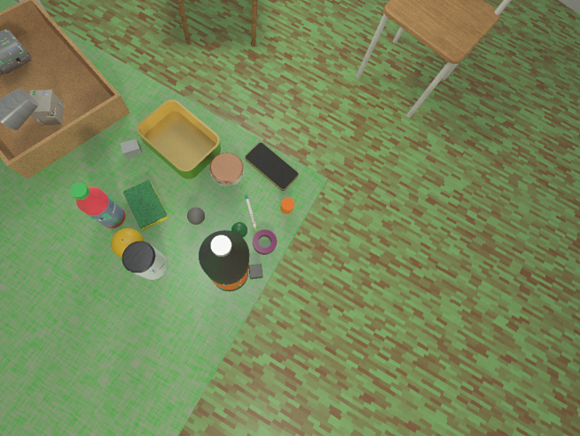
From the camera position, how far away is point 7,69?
84.3 centimetres

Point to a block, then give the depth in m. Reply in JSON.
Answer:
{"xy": [131, 148], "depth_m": 0.826}

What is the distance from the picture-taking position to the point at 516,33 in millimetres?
2288

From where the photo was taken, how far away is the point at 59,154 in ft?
2.682

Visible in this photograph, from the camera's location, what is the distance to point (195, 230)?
0.821m

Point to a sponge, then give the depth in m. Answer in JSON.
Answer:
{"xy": [145, 205], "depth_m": 0.797}

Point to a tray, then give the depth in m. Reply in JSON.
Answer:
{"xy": [179, 138], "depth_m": 0.882}

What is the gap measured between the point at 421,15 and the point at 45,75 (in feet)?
5.153

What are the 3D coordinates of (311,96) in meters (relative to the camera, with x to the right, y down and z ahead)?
(0.120, -0.701, 1.949)

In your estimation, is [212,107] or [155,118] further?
[212,107]

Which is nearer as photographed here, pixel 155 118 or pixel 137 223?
pixel 137 223

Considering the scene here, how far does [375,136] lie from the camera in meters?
1.924

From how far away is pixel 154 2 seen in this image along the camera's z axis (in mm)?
2007

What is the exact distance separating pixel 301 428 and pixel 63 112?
1466 mm

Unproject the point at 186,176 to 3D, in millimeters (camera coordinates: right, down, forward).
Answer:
(-263, -106, 839)

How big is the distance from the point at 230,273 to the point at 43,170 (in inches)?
24.23

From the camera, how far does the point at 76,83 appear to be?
0.891 m

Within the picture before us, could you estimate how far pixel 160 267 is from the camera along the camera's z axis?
0.731 m

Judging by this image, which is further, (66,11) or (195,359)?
(66,11)

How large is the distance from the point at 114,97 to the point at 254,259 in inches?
20.91

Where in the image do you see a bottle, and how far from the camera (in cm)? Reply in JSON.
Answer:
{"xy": [225, 259], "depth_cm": 53.1}
